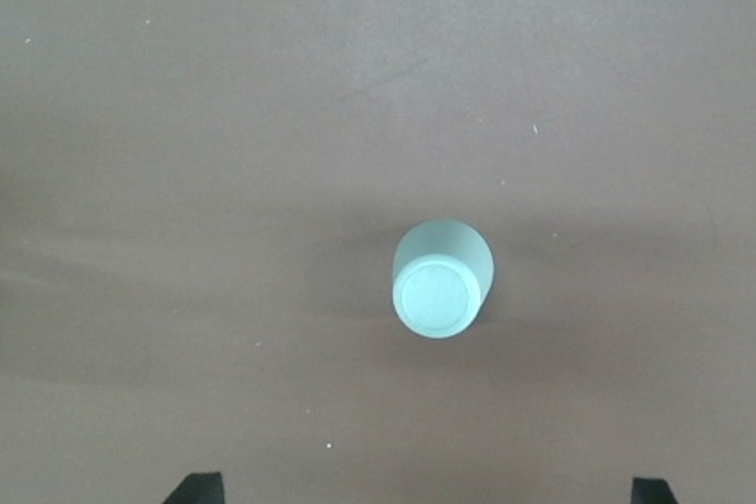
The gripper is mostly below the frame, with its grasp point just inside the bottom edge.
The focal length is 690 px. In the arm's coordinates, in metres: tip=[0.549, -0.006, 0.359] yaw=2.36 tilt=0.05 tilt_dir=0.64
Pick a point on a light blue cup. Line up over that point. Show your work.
Light blue cup: pixel (443, 262)
Going straight down, the gripper lands at: (463, 261)
Offset right in the picture ≈ -0.012 m
Offset up in the picture ≈ 0.001 m
Picture right, in the arm's axes = (cos(yaw), sin(yaw)) = (cos(2.36), sin(2.36)) = (-0.710, 0.704)
Picture up, in the arm's axes = (-sin(yaw), cos(yaw)) = (-0.704, -0.710)
Move = offset right * picture right + offset up * picture up = -0.012 * (-0.710, 0.704) + 0.001 * (-0.704, -0.710) = (0.008, -0.009) m
Target = tip + move = (0.549, -0.006) + (0.008, -0.009) = (0.557, -0.015) m
Distance to move = sqrt(0.008^2 + (-0.009)^2) = 0.012 m
Lined up before moving (within 0.02 m)? 0.012 < 0.02, so yes
